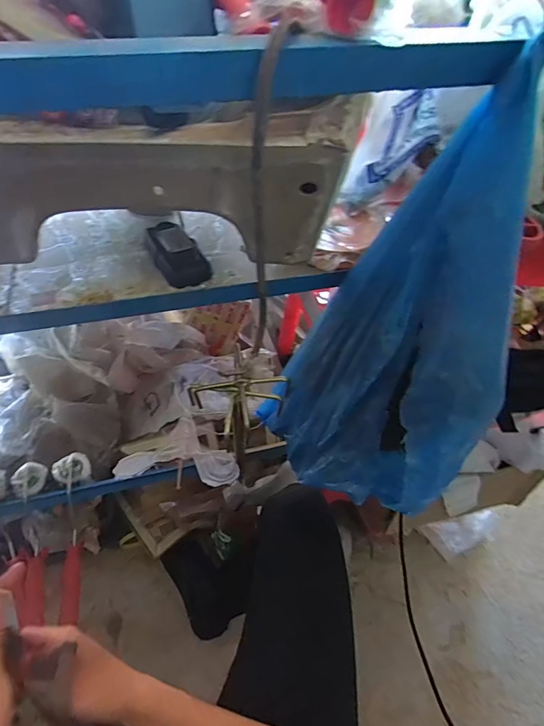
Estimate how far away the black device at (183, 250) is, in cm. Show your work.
Edges: (155, 224), (198, 286)
Real size ≈ 8.4 cm
Size in pixels = √((198 − 155)² + (286 − 224)²) = 75 px
Focal length ≈ 410 px
Distance = focal length × real size ÷ size in pixels = 410 × 8.4 ÷ 75 = 45.9 cm
